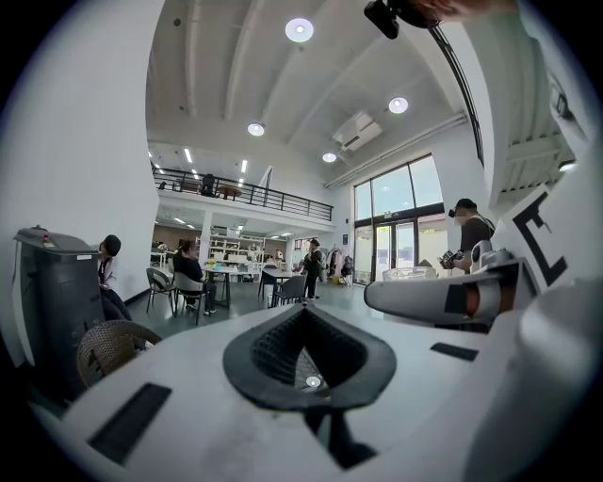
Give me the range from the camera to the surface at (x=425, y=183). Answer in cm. 338.4 cm.
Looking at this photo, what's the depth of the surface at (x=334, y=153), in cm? 470.0 cm.
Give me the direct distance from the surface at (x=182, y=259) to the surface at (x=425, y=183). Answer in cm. 596.7 cm.
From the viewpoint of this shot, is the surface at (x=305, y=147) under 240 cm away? No.
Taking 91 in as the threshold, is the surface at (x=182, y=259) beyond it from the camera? No.
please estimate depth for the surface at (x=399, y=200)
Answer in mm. 4135 mm.
